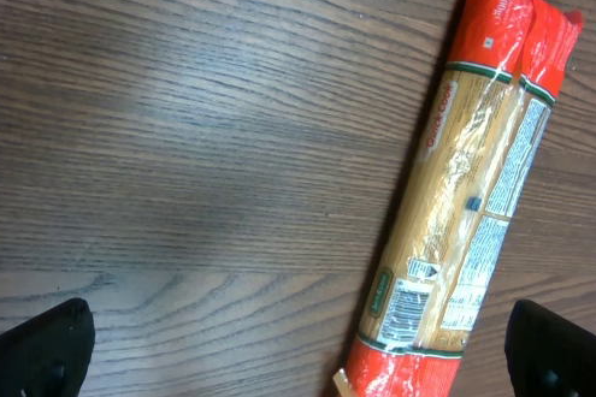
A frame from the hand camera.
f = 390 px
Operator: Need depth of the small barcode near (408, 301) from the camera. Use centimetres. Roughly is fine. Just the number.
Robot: 24
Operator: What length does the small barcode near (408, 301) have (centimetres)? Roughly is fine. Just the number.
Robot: 4
